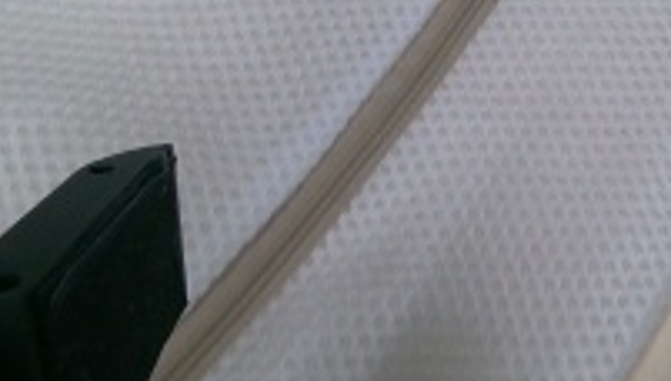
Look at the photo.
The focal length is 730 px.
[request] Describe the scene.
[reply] A pale, dimpled surface that looks like padded or mesh fabric fills most of the view. A beige, ridged strip runs diagonally across it, and part of another beige edge shows at the lower right. A dark gripper finger or jaw is visible at the lower left.
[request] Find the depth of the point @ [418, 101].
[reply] 17.9 cm
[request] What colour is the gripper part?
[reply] Black
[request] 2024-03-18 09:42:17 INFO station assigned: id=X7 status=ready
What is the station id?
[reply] X7
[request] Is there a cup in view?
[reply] No, there is no cup in view.
